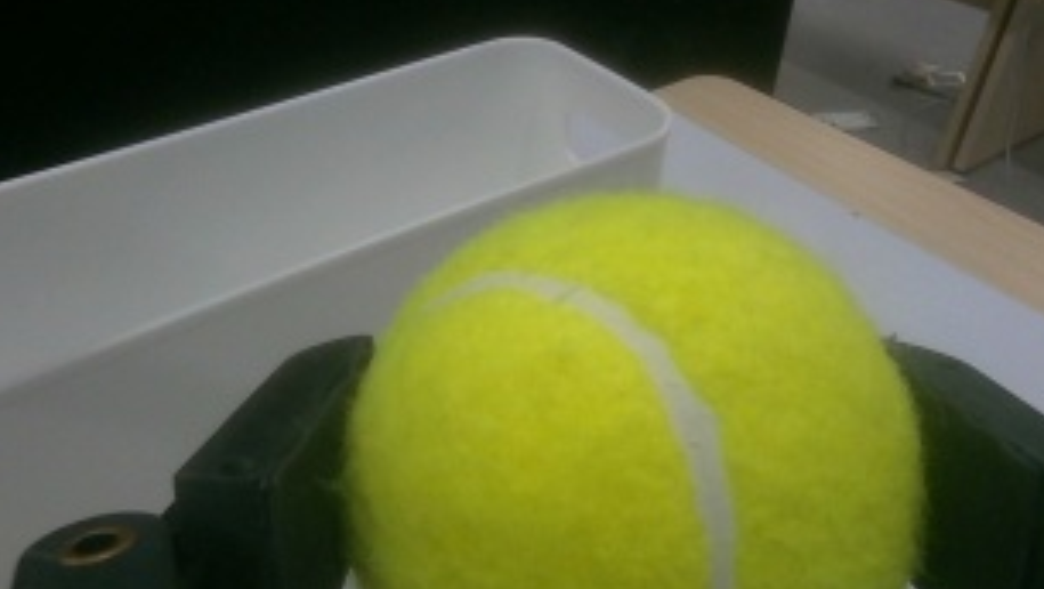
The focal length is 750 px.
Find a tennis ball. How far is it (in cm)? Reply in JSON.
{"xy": [634, 477], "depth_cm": 6.5}
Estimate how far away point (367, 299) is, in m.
0.21
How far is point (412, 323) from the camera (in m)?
0.08
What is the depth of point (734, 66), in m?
1.34
